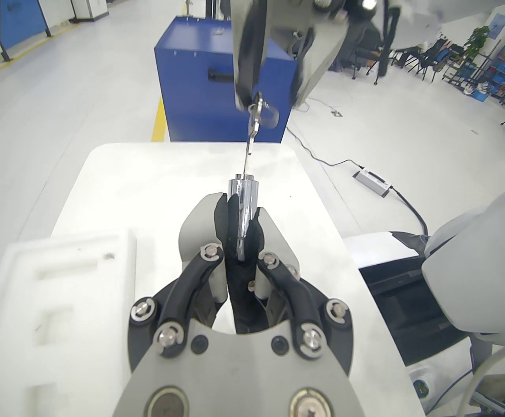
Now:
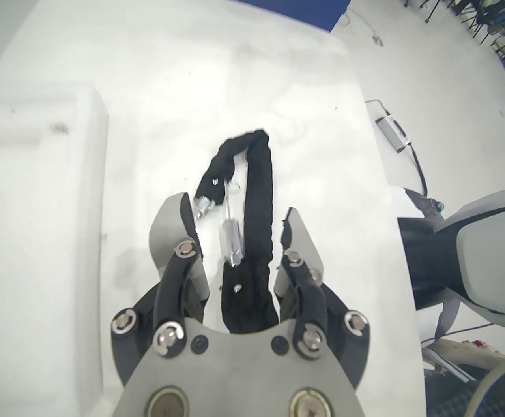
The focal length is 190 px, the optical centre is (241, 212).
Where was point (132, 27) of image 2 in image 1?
[147, 176]
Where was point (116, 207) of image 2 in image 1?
hidden
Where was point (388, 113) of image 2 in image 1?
[362, 167]
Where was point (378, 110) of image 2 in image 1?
[353, 167]
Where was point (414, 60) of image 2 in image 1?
[372, 118]
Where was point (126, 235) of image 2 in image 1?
hidden
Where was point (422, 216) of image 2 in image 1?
[415, 254]
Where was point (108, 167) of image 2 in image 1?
[138, 274]
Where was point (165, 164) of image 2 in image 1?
[174, 265]
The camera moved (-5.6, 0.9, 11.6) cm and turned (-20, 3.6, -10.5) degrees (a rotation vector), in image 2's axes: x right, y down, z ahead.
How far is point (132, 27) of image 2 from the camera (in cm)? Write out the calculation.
Same point in image 1: (147, 176)
Lens distortion: too large to triangulate
Depth by eye ≈ 27.6 cm
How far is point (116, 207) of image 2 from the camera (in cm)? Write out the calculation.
Same point in image 1: hidden, so can't triangulate
Depth by eye ≈ 20.1 cm
